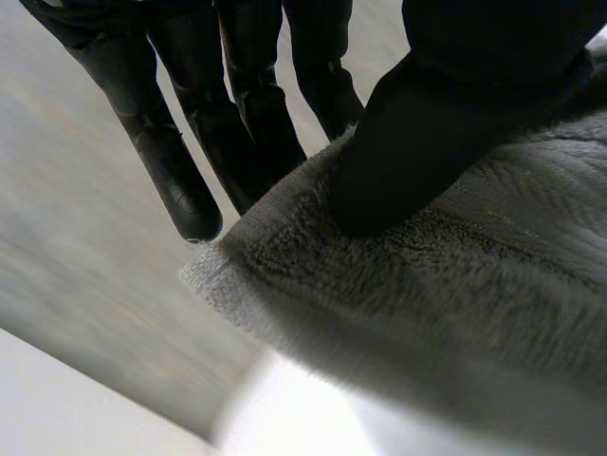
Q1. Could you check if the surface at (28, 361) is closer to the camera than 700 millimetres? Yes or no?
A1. yes

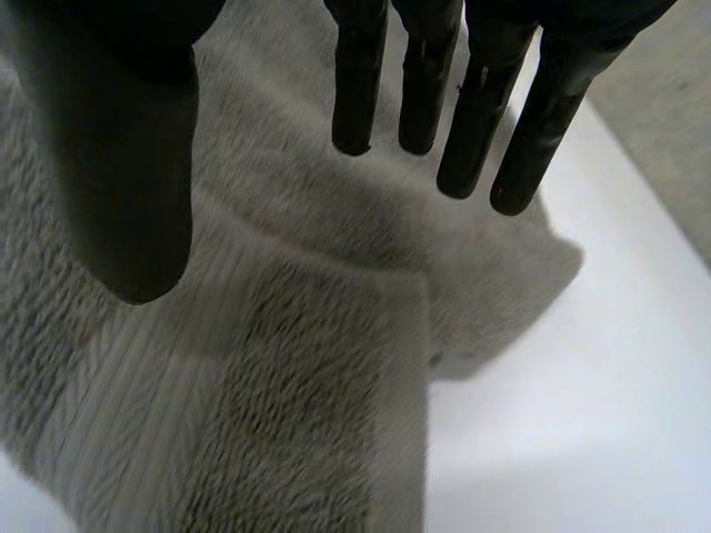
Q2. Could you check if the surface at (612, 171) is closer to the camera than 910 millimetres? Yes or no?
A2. yes

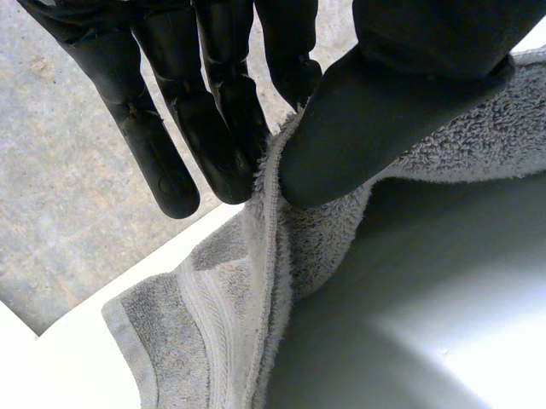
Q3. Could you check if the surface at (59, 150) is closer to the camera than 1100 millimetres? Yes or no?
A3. yes

